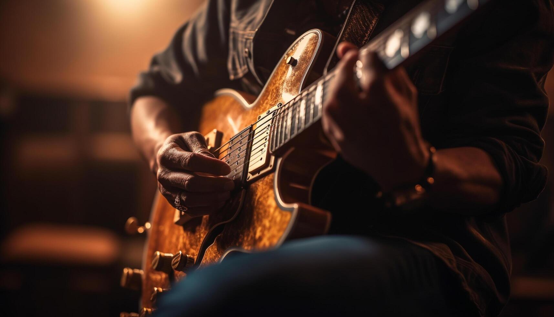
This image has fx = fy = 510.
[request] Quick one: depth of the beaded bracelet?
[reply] 0.475 meters from the camera.
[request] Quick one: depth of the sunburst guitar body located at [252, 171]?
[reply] 0.614 meters from the camera.
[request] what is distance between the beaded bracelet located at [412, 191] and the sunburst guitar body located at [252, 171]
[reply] My estimate is 0.210 meters.
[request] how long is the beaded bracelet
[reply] My estimate is 0.068 meters.
